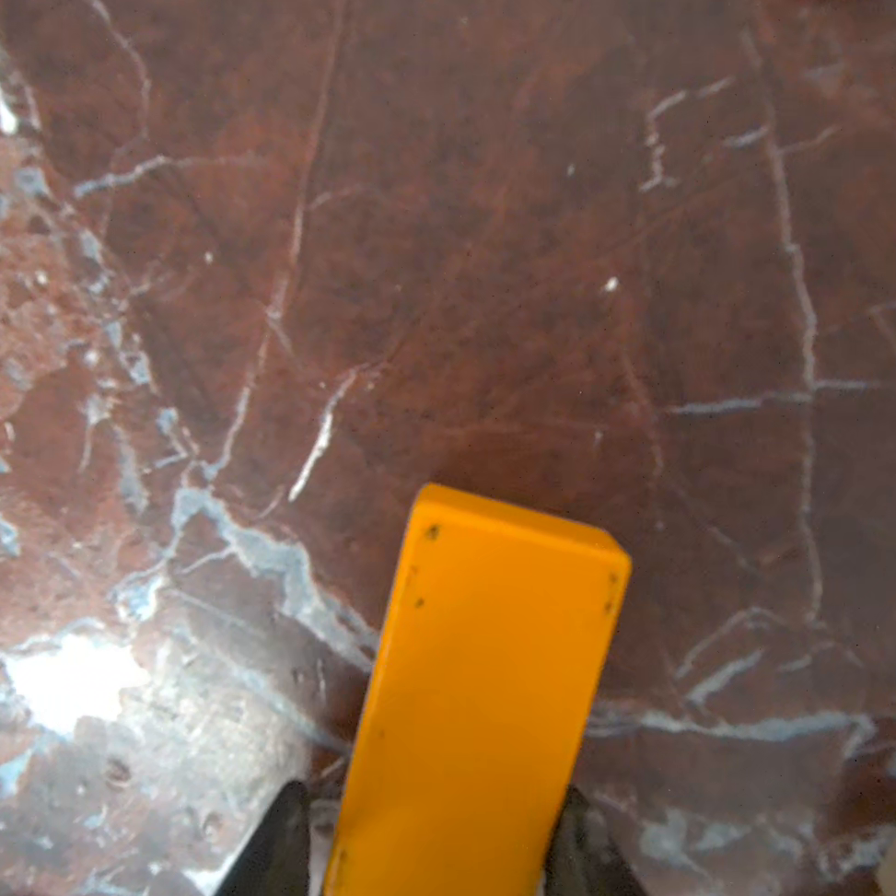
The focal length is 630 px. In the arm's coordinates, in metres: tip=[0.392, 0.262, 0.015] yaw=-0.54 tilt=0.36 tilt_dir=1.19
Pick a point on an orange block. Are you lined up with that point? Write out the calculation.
Orange block: pixel (508, 579)
Spot straight below the gripper: (415, 812)
Offset right in the picture ~ 0.013 m
Offset up in the picture ~ 0.037 m
Picture right, in the arm's axes = (cos(yaw), sin(yaw)) = (cos(-0.54), sin(-0.54)) = (0.858, -0.514)
Picture up, in the arm's axes = (-sin(yaw), cos(yaw)) = (0.514, 0.858)
Move = offset right * picture right + offset up * picture up = 0.013 * (0.858, -0.514) + 0.037 * (0.514, 0.858) = (0.030, 0.025) m
Target = tip + move = (0.392, 0.262) + (0.030, 0.025) = (0.422, 0.287) m
Distance to move = sqrt(0.030**2 + 0.025**2) = 0.039 m
Lined up (within 0.02 m)? 0.039 >= 0.02, so no
